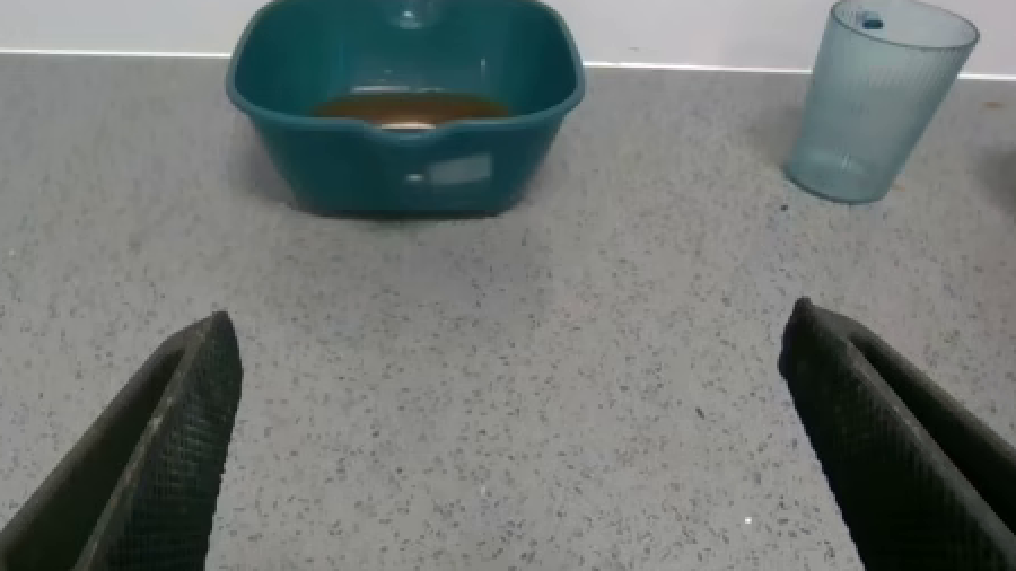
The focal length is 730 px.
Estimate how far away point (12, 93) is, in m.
0.574
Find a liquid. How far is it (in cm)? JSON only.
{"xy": [398, 111], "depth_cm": 54.5}
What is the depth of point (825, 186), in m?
0.485
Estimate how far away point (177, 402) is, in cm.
9.6
